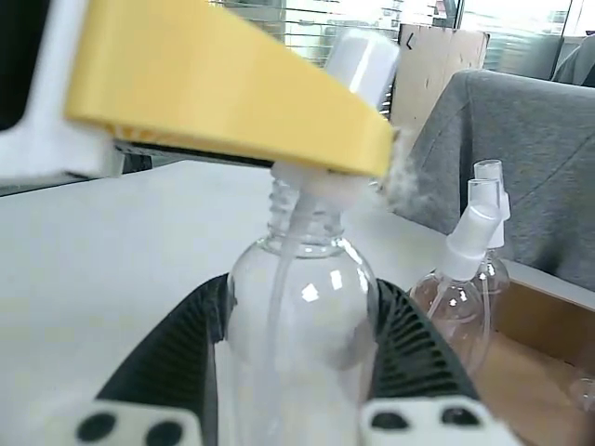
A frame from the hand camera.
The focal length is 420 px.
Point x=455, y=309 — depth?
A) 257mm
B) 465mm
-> A) 257mm
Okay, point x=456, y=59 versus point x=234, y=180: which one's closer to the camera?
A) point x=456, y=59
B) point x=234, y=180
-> B) point x=234, y=180
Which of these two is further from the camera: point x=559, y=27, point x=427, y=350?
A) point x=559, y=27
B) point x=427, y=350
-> A) point x=559, y=27
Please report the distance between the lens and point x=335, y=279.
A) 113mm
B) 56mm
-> A) 113mm
